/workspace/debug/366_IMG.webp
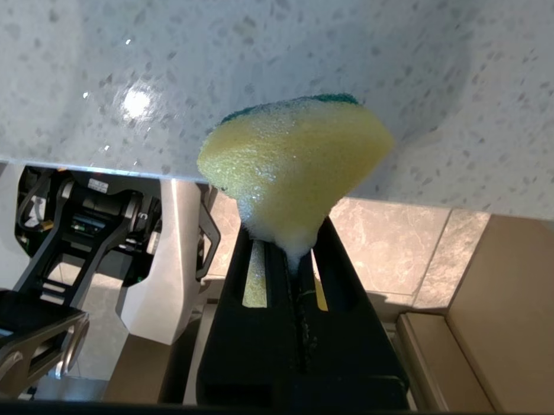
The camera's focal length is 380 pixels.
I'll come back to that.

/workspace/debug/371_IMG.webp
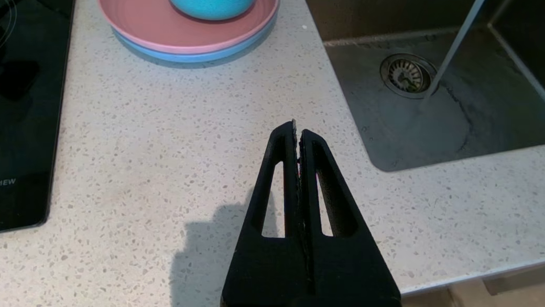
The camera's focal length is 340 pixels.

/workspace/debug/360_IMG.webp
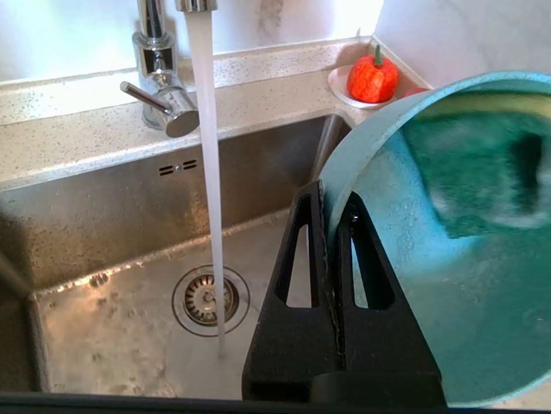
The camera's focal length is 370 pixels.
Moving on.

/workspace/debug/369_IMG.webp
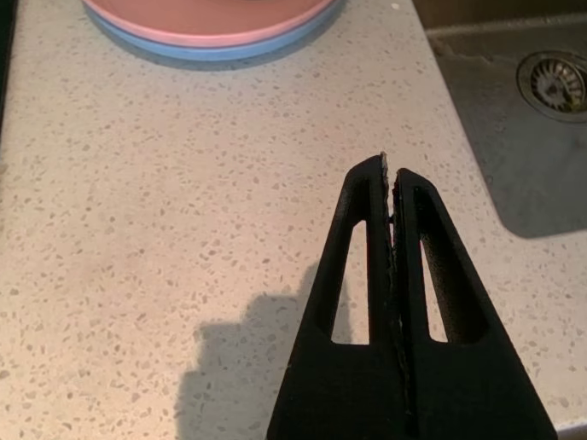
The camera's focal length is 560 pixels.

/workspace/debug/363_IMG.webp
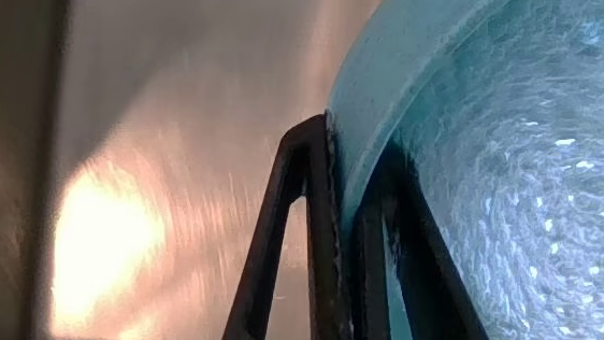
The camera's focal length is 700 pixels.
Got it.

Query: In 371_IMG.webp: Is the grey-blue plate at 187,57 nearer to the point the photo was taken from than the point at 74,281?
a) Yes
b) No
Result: b
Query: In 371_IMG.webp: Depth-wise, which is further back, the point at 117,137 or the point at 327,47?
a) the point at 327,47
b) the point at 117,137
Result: a
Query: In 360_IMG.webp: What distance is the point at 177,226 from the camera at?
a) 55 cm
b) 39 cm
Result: a
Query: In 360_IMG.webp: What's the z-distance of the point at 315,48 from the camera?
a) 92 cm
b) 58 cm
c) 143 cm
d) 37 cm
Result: b
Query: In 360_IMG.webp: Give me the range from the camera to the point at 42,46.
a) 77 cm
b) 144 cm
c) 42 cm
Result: c
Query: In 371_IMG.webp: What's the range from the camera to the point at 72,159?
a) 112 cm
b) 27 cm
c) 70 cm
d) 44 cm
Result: b
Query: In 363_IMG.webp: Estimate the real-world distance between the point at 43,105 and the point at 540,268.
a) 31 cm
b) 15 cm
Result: a
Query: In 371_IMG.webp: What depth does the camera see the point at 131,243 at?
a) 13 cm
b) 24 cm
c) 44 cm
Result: b
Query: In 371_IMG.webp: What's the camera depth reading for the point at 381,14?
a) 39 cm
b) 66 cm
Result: b
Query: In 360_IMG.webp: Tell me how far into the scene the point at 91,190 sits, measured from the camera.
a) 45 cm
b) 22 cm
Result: a
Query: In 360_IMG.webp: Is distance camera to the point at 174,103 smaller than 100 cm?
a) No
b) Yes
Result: b
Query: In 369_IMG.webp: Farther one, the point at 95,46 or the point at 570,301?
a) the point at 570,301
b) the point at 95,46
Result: b
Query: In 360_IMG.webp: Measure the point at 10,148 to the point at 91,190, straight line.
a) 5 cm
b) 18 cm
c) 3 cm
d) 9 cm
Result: d
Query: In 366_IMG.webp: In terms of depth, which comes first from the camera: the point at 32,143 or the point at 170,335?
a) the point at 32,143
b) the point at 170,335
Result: a
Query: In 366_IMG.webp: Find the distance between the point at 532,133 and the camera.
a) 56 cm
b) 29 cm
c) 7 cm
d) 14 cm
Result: d
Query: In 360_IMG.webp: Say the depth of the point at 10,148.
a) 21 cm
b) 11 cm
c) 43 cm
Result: c
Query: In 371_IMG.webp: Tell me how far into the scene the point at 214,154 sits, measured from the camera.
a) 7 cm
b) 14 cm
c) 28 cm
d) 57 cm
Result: c
